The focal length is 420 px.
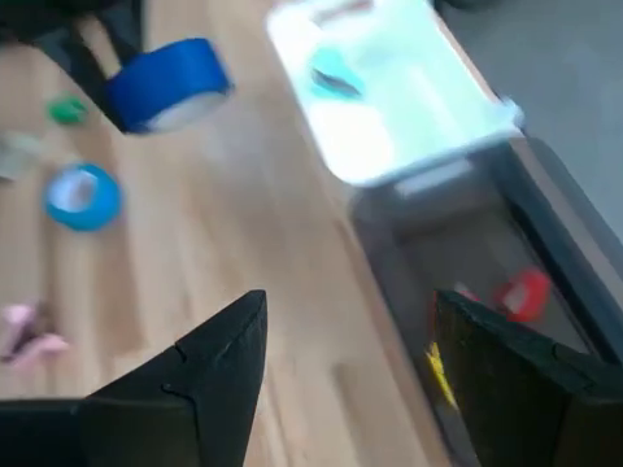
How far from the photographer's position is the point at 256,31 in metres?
0.476

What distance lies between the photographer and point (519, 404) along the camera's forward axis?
0.227 feet

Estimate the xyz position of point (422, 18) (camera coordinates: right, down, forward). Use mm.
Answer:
(97, -188, 364)

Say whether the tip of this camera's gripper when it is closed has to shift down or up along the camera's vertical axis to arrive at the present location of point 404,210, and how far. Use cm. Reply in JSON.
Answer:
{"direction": "up", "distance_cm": 3.6}

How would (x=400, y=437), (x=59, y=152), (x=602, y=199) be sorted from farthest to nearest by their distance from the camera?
(x=602, y=199), (x=59, y=152), (x=400, y=437)

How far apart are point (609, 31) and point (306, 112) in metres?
1.684

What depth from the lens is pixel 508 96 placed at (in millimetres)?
1407

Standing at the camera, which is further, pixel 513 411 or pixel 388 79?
pixel 388 79

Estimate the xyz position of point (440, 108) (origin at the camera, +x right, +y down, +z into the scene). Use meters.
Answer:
(0.118, -0.114, 0.381)

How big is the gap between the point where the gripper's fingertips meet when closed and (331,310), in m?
0.223

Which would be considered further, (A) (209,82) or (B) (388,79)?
(B) (388,79)

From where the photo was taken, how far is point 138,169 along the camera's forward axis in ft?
1.372

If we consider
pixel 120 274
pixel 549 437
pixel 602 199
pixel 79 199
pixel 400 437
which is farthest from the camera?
pixel 602 199

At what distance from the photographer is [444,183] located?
1.006 feet

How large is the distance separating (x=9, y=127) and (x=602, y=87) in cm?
162.2

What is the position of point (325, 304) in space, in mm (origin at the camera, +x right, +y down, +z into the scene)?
(11, 56, 332)

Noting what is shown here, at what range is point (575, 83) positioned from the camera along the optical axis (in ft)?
4.561

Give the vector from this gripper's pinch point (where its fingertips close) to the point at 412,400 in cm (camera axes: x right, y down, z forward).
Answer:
(5.9, 9.8, 18.4)

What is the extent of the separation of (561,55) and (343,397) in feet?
5.284

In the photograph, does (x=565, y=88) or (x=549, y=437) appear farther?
(x=565, y=88)

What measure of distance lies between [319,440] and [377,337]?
0.082m

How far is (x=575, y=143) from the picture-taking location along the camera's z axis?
4.250 feet

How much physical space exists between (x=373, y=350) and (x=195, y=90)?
0.705 ft

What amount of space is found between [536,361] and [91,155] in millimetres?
466

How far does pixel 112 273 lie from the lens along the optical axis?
0.373 meters

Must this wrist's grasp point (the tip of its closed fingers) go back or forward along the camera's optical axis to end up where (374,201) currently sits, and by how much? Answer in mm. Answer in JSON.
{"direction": "forward", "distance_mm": 186}

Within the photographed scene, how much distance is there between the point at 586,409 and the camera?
0.179 ft
